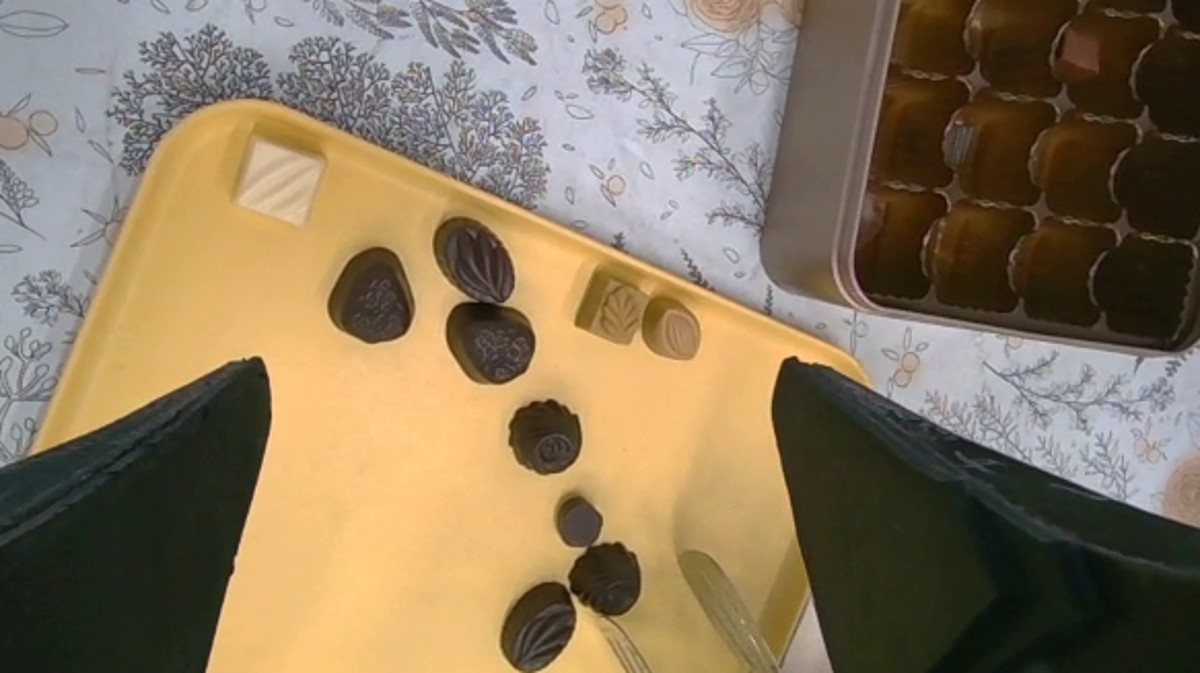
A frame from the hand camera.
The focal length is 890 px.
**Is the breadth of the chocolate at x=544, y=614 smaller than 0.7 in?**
no

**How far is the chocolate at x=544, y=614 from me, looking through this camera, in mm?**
Somewhere near 347 mm.

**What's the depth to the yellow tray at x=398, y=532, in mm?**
I'd estimate 340 mm.

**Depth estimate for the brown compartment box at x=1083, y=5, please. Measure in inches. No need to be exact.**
About 14 in from the camera.

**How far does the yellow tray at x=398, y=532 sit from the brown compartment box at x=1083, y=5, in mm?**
339 mm or so.

